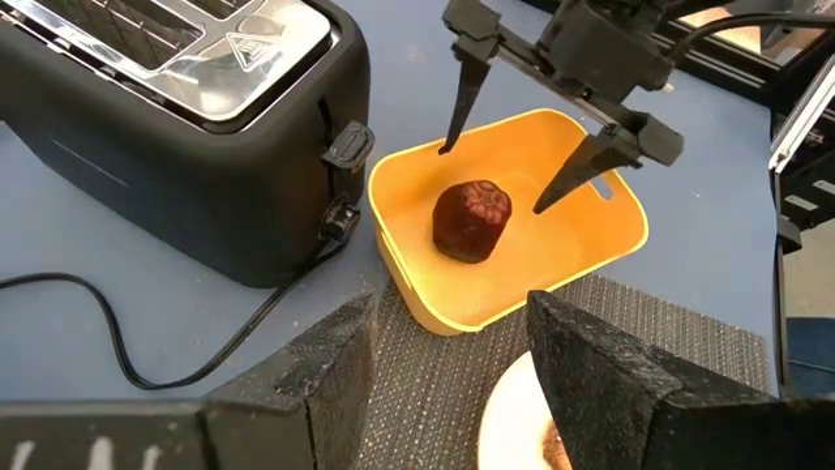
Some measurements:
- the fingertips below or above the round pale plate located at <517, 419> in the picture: above
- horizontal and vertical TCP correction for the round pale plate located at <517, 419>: right: 62 mm; down: 181 mm
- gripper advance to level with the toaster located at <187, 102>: 105 mm
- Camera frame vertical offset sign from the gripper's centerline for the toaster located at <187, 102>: up
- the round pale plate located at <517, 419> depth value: 318 mm
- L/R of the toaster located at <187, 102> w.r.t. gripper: left
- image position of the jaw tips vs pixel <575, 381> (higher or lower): higher
